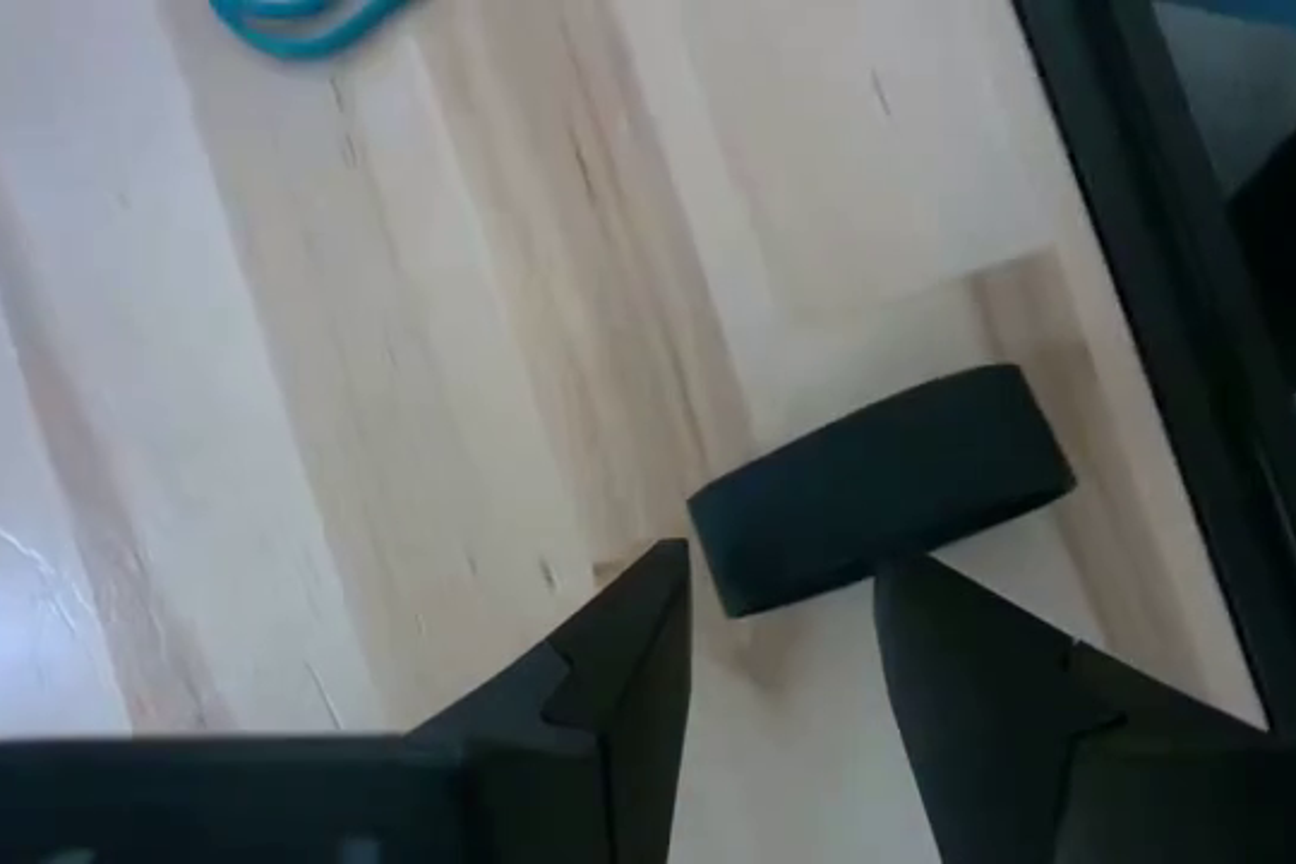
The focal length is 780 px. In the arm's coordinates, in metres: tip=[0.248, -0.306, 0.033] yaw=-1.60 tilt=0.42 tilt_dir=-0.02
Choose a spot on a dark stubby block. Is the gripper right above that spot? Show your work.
Dark stubby block: at (877, 488)
Spot straight below the gripper: (783, 570)
Offset right in the picture ≈ 0.014 m
Offset up in the picture ≈ 0.012 m
Picture right, in the arm's axes = (cos(yaw), sin(yaw)) = (cos(-1.60), sin(-1.60)) = (-0.029, -1.000)
Picture up, in the arm's axes = (-sin(yaw), cos(yaw)) = (1.000, -0.029)
Move = offset right × picture right + offset up × picture up = 0.014 × (-0.029, -1.000) + 0.012 × (1.000, -0.029) = (0.012, -0.014) m
New position = tip + move = (0.248, -0.306) + (0.012, -0.014) = (0.260, -0.320) m
Distance to move = √(0.012² + (-0.014)²) = 0.018 m
Lined up (within 0.02 m)? 0.018 < 0.02, so yes
